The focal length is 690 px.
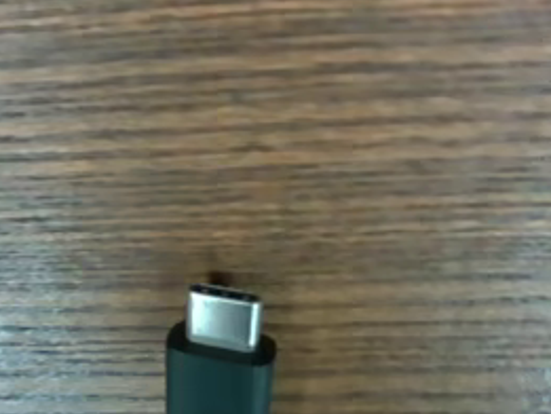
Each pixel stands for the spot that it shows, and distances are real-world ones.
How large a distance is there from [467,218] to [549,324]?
18mm

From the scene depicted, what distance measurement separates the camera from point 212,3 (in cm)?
6.5

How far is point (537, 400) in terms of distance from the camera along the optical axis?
3.35 inches

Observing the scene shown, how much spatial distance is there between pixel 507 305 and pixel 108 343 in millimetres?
46

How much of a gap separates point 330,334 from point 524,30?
38 mm

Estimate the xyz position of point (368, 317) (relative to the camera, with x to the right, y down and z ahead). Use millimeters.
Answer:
(11, 13, 80)

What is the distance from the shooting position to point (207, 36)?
6.6cm

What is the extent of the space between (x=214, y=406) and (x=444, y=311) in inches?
1.13

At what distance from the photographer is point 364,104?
70mm

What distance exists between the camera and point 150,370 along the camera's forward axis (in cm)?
8.2

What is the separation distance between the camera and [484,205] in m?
0.074

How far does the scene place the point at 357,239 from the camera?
0.248ft

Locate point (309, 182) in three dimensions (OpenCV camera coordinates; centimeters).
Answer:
(0.3, -0.2, 7.3)

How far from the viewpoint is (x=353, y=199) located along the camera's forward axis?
74 millimetres

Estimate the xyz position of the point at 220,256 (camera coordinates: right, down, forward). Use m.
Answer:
(-0.006, 0.006, 0.076)

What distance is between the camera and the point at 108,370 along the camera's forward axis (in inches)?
3.22
